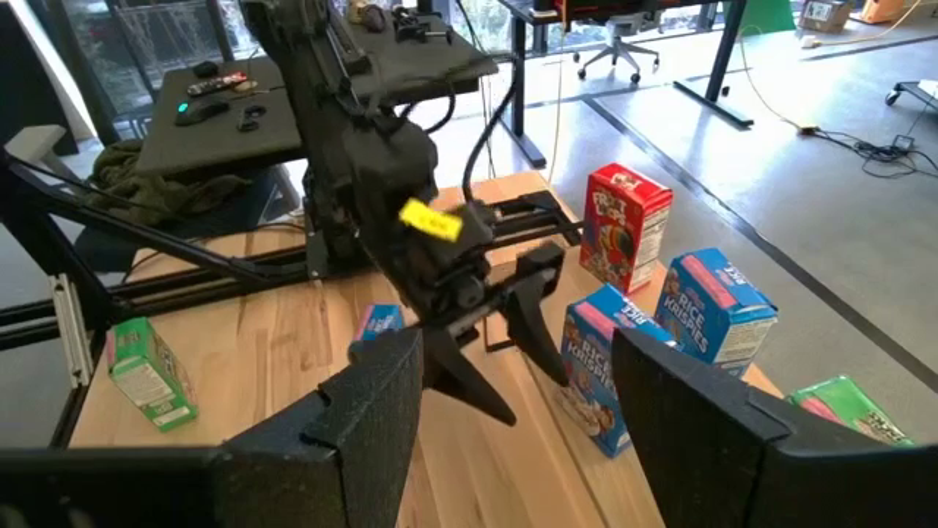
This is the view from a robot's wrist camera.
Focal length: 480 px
Looking at this picture, how long is the green cereal box located at <144, 367>?
a) 282 mm
b) 139 mm
c) 572 mm
d) 69 mm
b
Does the green cereal box located at <144, 367> stretch wider than 49 mm?
a) No
b) Yes
b
Which of the red box located at <626, 198> and the blue cereal box located at <714, 313> is at the front, depth-wise?
a) the red box
b) the blue cereal box
b
